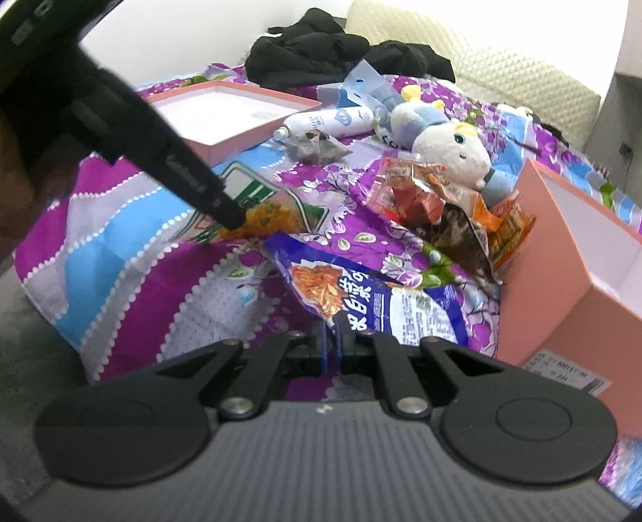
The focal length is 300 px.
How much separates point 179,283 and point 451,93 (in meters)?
0.736

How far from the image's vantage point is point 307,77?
2.230ft

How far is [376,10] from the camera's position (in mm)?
1516

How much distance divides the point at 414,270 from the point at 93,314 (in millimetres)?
300

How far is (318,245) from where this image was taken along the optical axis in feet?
0.978

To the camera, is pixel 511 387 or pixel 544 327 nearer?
pixel 511 387

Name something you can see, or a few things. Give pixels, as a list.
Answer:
- green packet [277,215]

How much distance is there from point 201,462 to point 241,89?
779 mm

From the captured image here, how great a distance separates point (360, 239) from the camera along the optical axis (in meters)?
0.313

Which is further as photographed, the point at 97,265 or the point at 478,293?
the point at 478,293

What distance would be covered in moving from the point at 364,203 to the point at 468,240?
0.124 metres

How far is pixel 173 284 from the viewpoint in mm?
217

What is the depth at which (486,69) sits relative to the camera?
144.6 cm

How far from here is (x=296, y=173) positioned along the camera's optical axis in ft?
1.327

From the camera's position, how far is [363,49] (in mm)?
803

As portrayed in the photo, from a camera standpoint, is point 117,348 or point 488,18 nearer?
point 117,348

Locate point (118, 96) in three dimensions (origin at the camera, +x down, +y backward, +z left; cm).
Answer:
(-5.0, -7.1, 6.8)

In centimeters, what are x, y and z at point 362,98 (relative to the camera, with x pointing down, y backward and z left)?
(-31.6, -57.2, -7.7)
